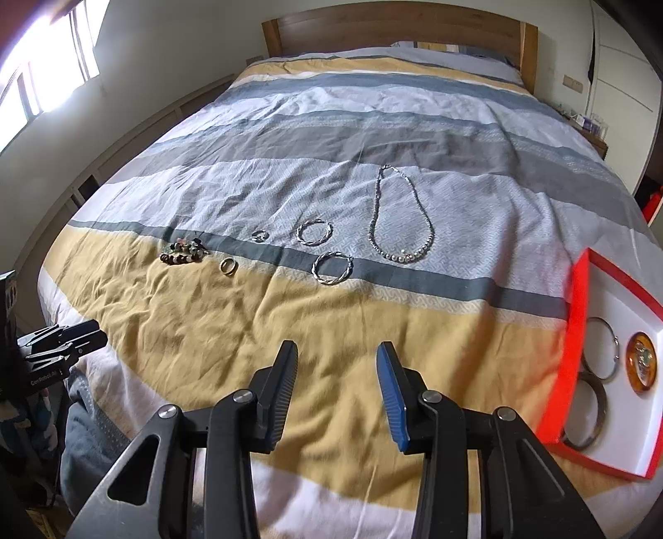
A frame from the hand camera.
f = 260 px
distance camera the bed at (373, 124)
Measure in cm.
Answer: 44.6 centimeters
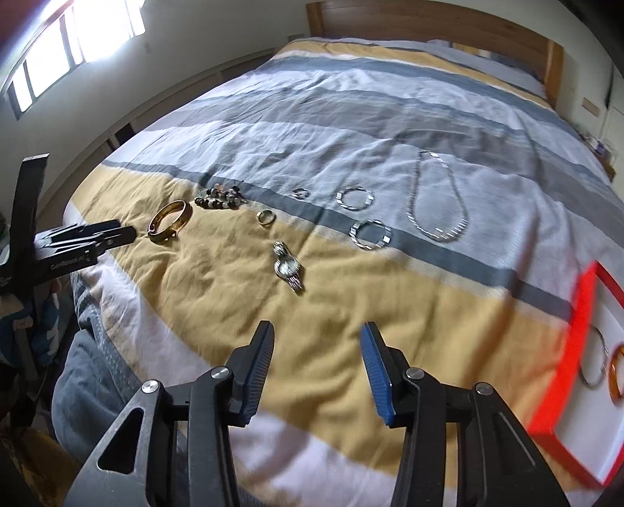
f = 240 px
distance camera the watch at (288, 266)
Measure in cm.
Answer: 22.9 centimeters
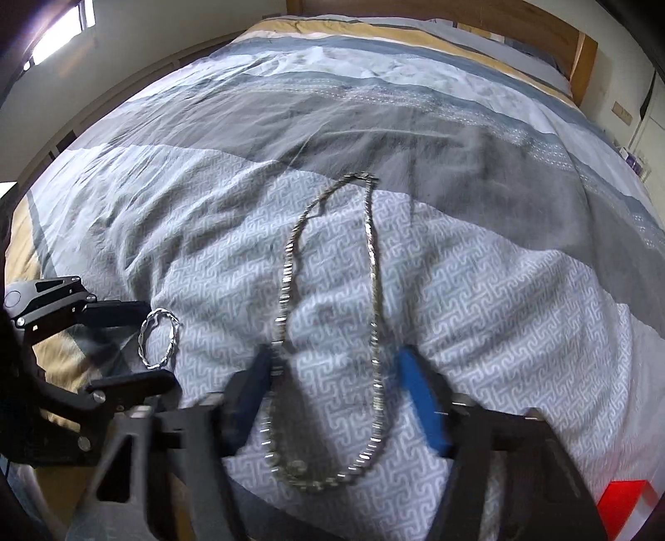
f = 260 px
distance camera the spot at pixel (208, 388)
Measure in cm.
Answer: 10.1 centimeters
